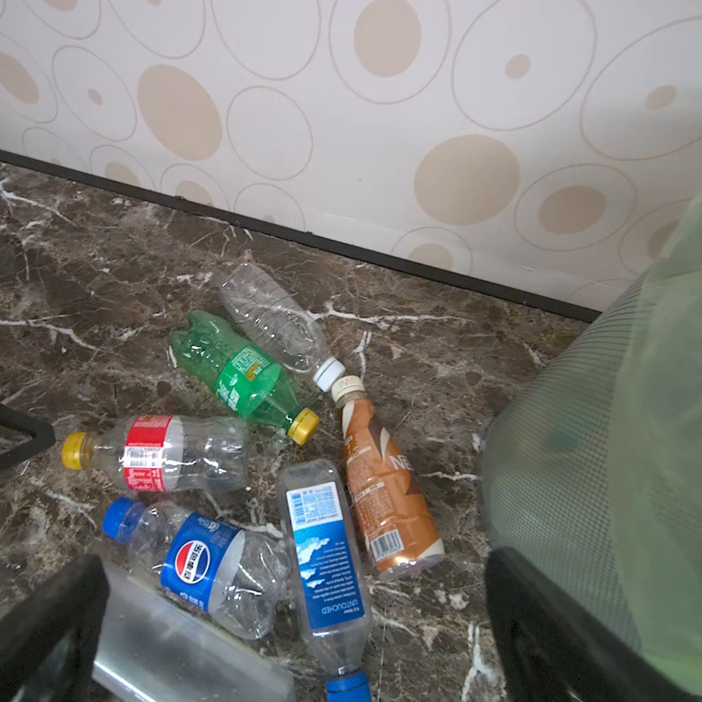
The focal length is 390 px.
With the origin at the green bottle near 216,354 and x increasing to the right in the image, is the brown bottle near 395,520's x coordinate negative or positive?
Positive.

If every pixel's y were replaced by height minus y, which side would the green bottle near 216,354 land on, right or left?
Left.

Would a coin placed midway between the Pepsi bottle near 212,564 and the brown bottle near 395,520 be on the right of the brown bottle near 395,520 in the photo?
No.

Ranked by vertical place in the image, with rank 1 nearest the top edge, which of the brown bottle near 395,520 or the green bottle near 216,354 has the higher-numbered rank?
The brown bottle.

